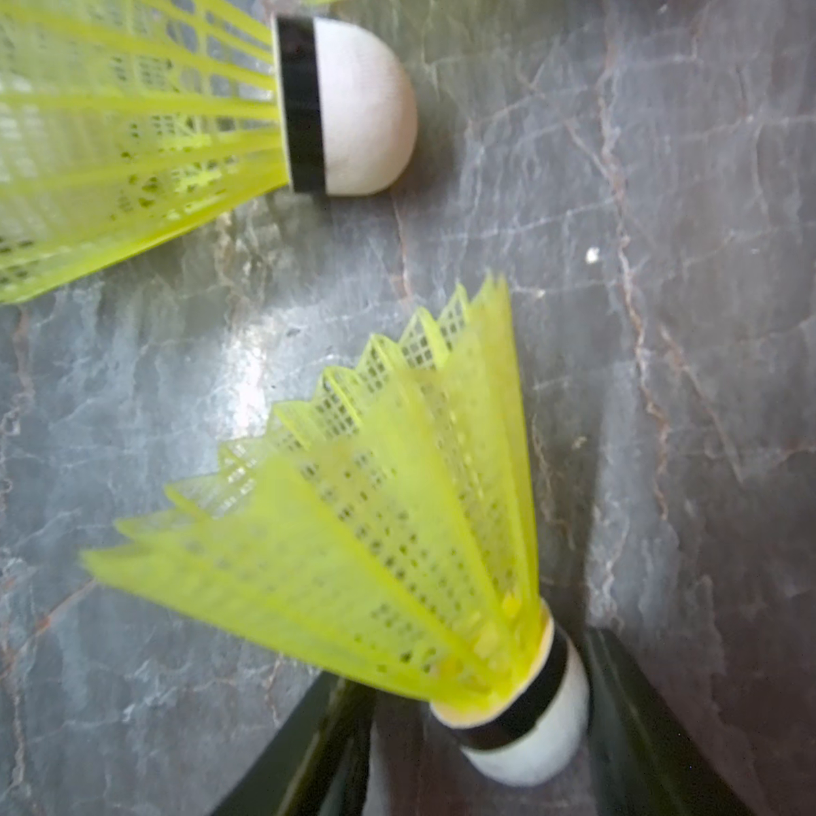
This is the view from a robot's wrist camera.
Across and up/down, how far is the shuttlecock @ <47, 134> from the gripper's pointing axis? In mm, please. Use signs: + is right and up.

(-61, 90)

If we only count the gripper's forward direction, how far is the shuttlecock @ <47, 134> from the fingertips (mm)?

10

